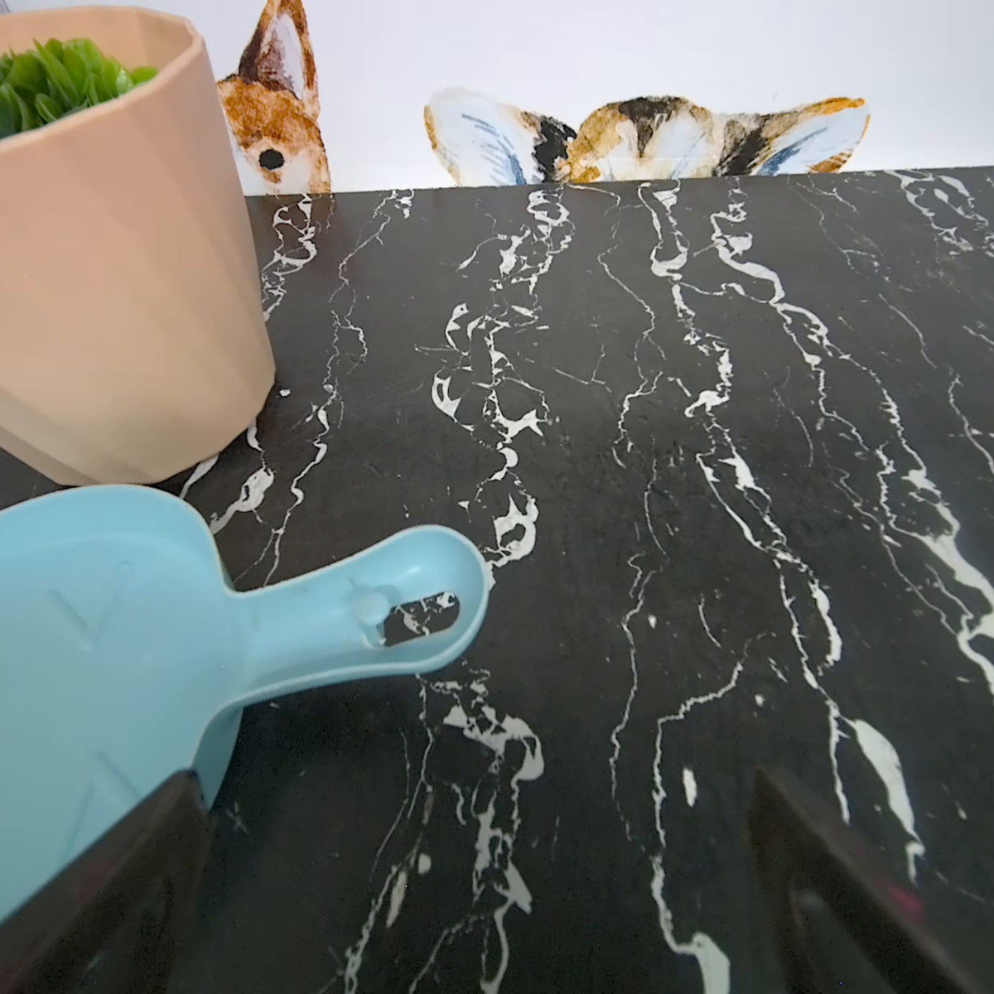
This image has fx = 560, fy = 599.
Question: lateral offset of the light blue scoop at pixel (x=50, y=688) from the gripper fingers? Reply in plain English.
Answer: Something like 5.0 in to the left.

Question: How much farther forward along the gripper's axis is the light blue scoop at pixel (x=50, y=688) than the fingertips? Reply in plain English.
Answer: Approximately 2.2 in.

